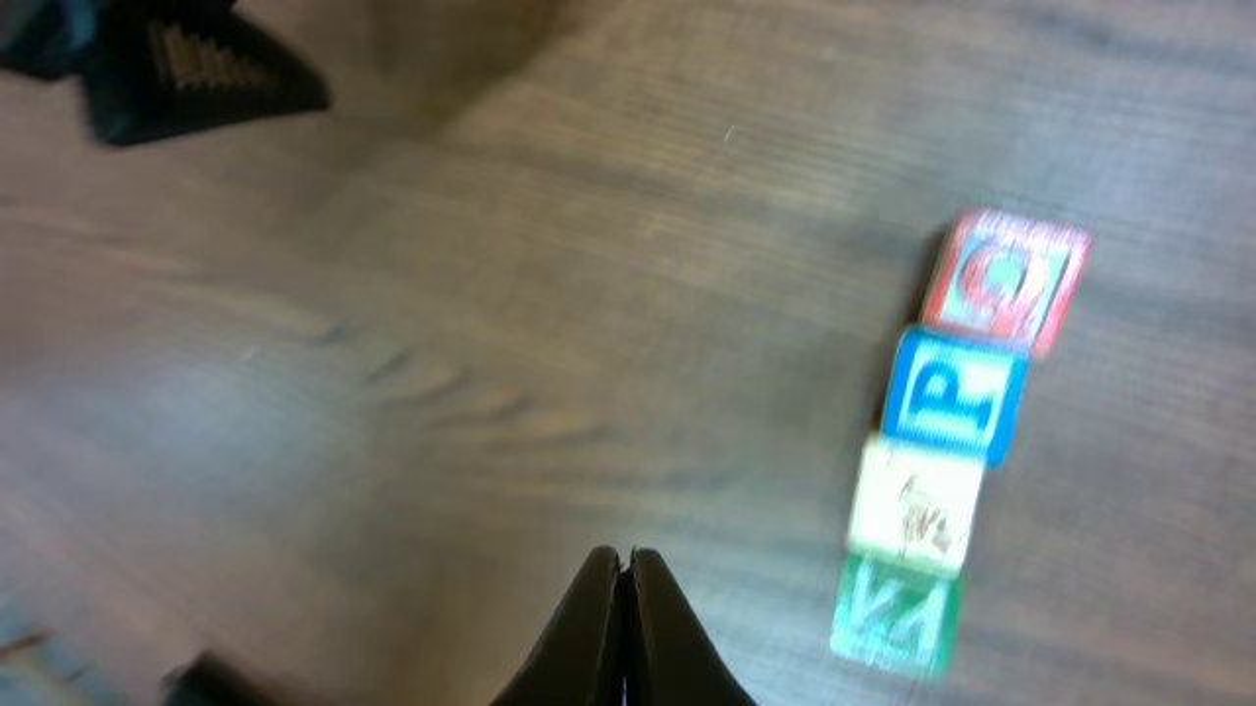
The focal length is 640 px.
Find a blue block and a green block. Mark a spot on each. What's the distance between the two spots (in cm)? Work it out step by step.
Blue block: at (956, 383), depth ~ 16.1 cm
Green block: at (895, 618), depth ~ 17.2 cm
Difference in the image plane ~ 6.5 cm
Depth difference = 17.2 - 16.1 = 1.1 cm
Total distance = sqrt(difference in the image plane**2 + depth difference**2) = sqrt(6.5**2 + 1.1**2) = 6.6 cm
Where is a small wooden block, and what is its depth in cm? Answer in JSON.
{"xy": [1013, 257], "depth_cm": 15.4}
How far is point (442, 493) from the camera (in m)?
0.268
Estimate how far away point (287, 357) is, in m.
0.297
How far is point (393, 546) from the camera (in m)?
0.281
